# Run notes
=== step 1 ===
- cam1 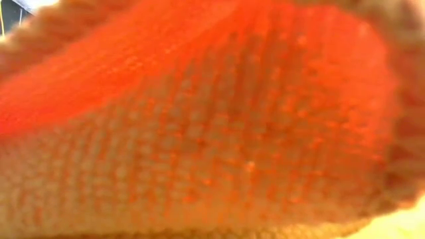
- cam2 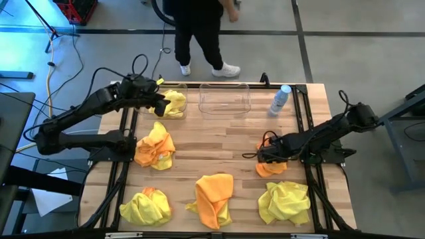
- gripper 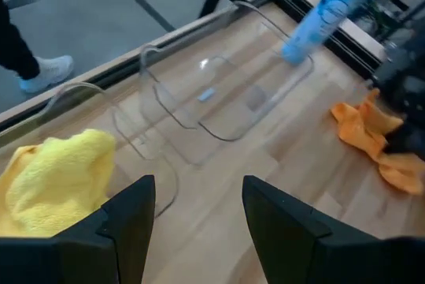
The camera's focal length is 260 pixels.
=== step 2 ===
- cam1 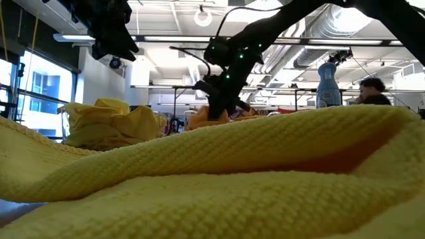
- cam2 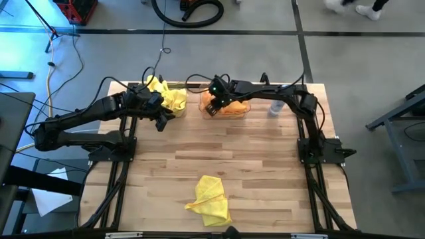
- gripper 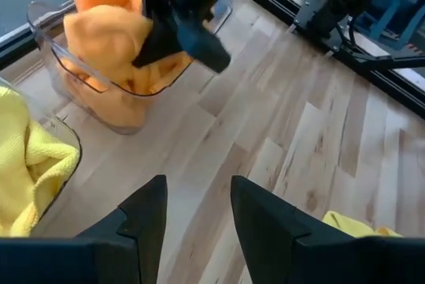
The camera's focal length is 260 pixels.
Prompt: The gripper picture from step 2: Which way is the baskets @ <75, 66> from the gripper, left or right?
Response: left

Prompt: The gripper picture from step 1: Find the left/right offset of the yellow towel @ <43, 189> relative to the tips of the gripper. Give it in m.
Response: left 0.149

